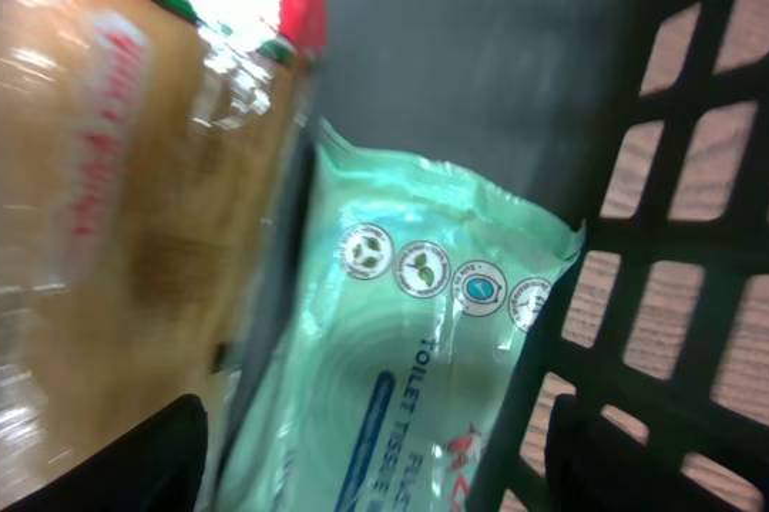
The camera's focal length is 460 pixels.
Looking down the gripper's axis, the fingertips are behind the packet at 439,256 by 3 centimetres.
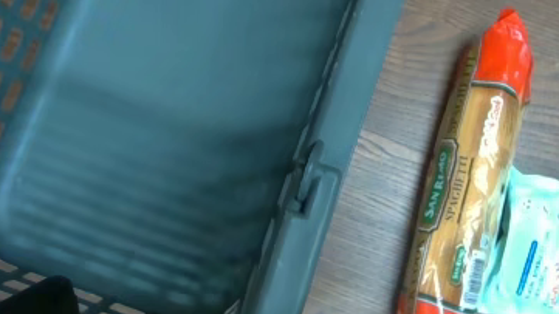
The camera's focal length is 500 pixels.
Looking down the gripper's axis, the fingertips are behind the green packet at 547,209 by 28 centimetres.
